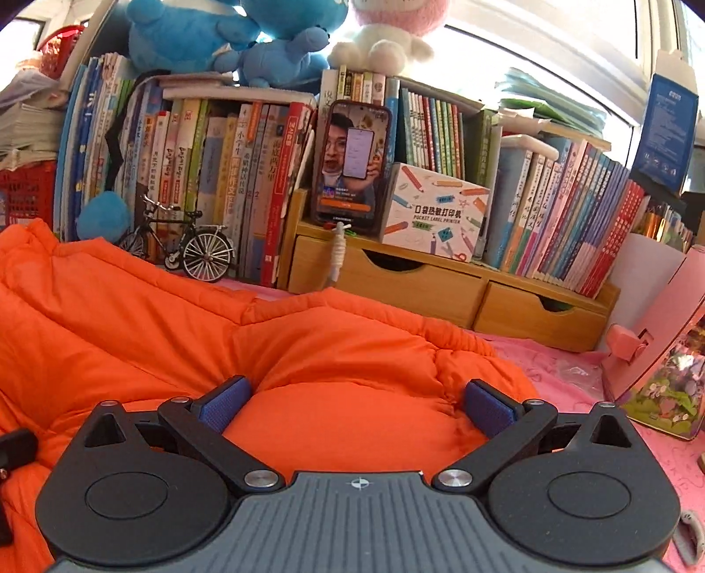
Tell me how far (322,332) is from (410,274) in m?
0.251

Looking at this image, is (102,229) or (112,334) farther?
(102,229)

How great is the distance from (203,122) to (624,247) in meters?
0.634

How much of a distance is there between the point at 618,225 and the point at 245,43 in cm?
59.4

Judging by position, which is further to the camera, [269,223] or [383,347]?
[269,223]

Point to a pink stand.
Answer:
[661,334]

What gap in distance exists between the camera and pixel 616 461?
0.161ft

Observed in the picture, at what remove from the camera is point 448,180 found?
342mm

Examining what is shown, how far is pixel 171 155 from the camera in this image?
0.341 meters

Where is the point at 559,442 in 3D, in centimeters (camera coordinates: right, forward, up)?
(5.6, 7.5, -3.9)

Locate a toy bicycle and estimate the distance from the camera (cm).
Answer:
(194, 247), 36.6 cm

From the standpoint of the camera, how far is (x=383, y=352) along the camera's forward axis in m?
0.138

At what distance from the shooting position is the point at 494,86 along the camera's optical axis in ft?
1.356

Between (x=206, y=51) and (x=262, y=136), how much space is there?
0.151m

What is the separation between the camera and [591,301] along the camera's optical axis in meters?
0.417

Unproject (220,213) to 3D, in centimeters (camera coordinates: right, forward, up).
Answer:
(-17.8, 38.6, 11.7)

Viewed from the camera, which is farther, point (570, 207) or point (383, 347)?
point (570, 207)

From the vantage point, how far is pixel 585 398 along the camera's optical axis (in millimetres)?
312

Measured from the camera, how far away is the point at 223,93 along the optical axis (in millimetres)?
308
